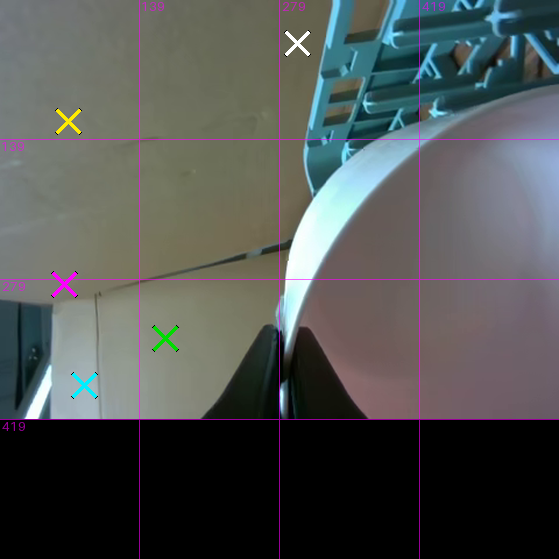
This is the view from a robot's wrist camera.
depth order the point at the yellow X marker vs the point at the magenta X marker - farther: point at the magenta X marker
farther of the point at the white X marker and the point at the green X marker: point at the green X marker
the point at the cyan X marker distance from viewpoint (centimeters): 116.0
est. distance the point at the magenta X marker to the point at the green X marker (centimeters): 36.4
